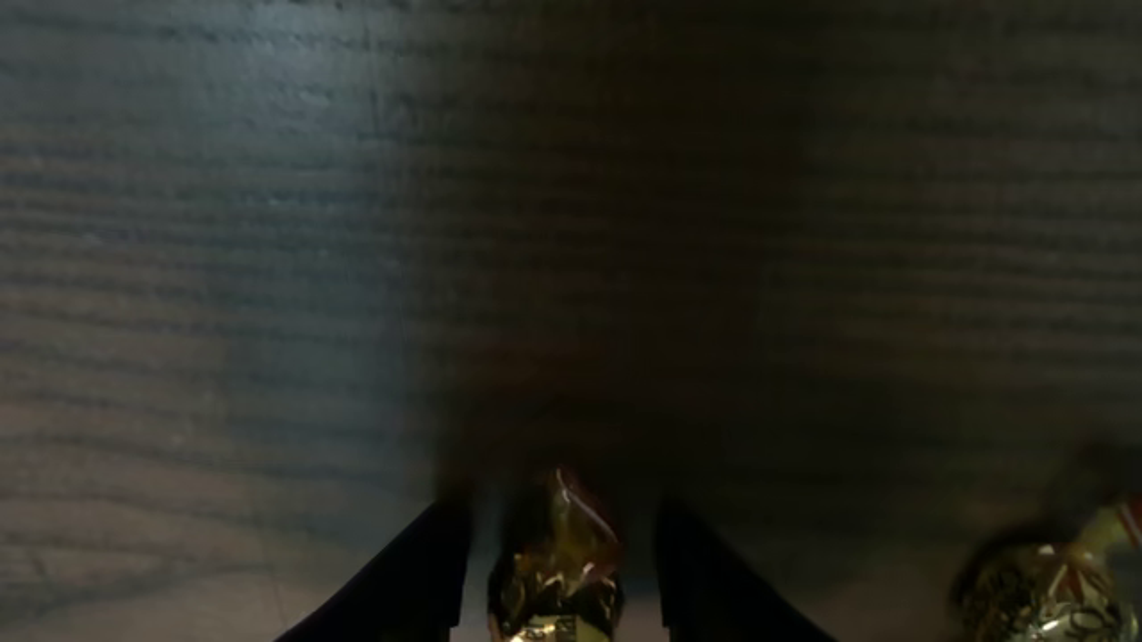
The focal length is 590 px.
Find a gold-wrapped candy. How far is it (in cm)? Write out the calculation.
Position in the image: (554, 589)
Edge pixels: (502, 555), (620, 555)
Apparent size = 620 - 502 = 118 px
Real size: about 1.8 cm
Distance from the camera = focal length * real size / apparent size = 590 * 1.8 / 118 = 9.0 cm
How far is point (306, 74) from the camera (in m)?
0.07
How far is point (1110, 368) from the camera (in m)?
0.08
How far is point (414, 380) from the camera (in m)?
0.08
